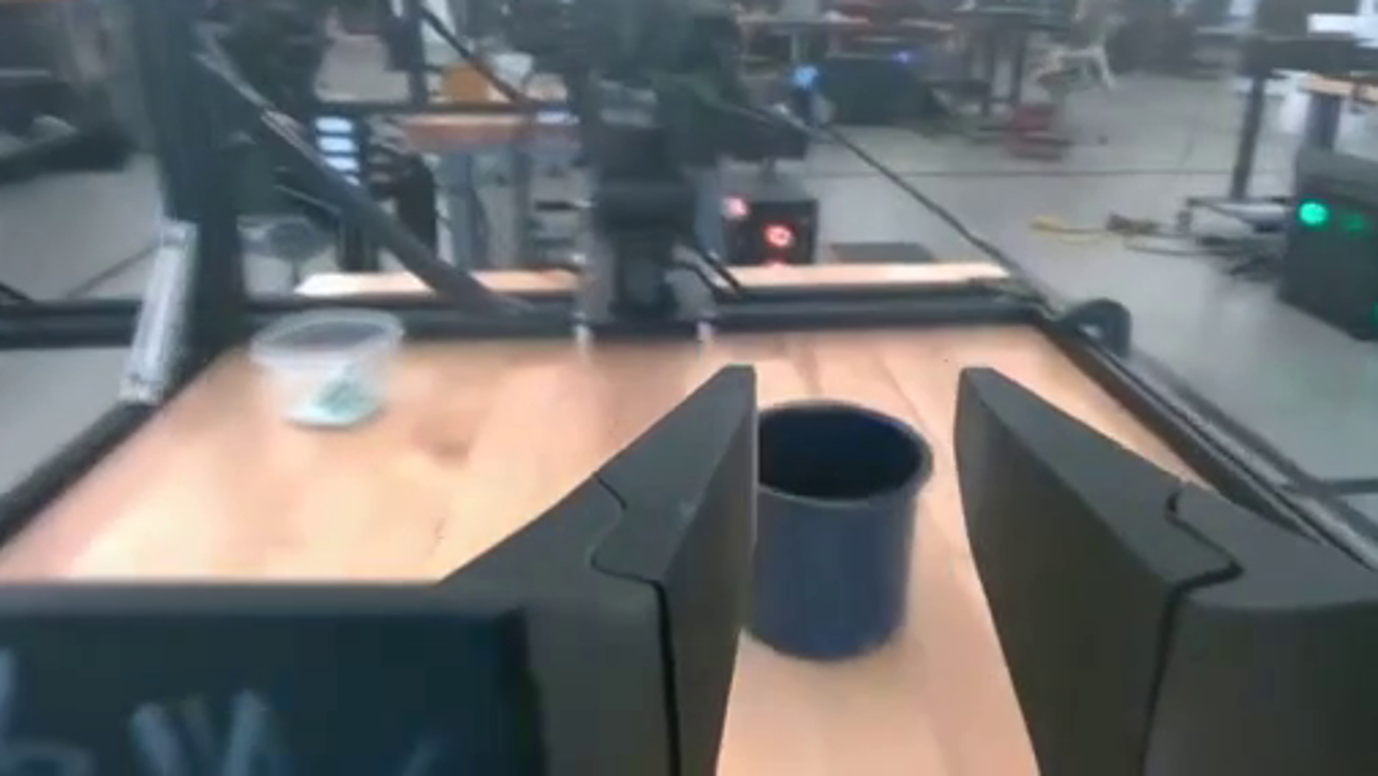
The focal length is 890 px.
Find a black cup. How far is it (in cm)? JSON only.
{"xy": [842, 458], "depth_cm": 47.0}
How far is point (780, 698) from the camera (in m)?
0.389
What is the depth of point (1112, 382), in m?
0.702
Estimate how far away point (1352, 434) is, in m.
2.577
